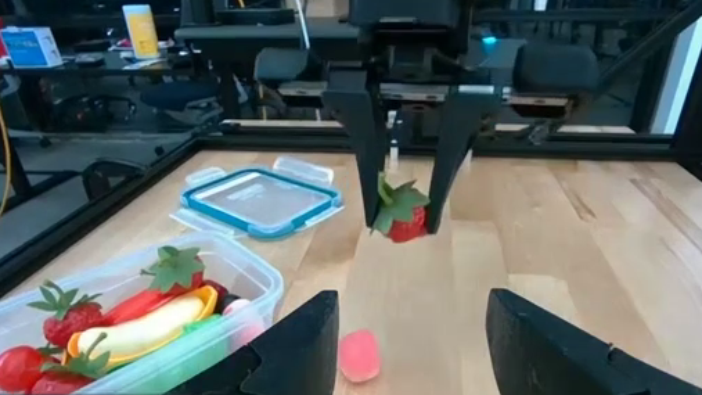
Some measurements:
Operator: If a grasp were aimed at the exact centre of this view, on which side of the gripper would the tupperware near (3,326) be, left or right?
1) left
2) right
Robot: 1
Operator: If the arm reached for the image centre instead of the tupperware, which way would it need to shift to reach the tupperware, left or right?
1) left
2) right
Robot: 1
